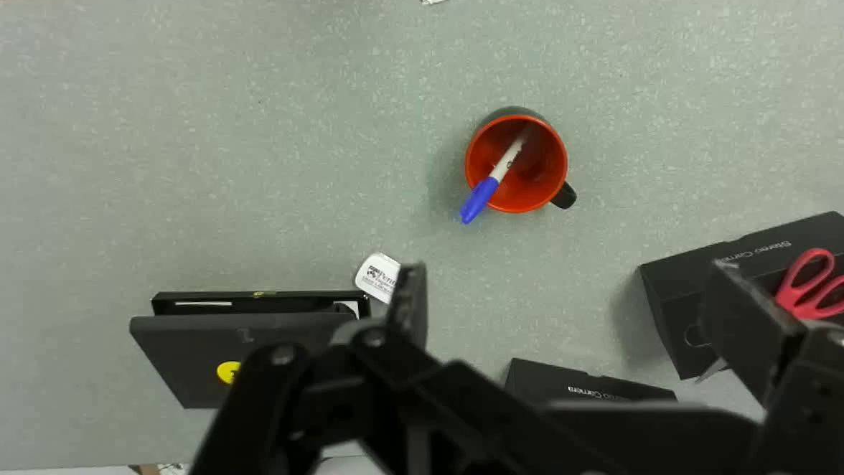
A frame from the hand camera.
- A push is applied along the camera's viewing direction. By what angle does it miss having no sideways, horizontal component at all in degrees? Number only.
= 27
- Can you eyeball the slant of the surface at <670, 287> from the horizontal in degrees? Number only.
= 82
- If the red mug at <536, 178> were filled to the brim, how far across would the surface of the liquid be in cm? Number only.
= 8.5
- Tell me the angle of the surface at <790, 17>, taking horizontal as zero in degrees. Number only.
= 0
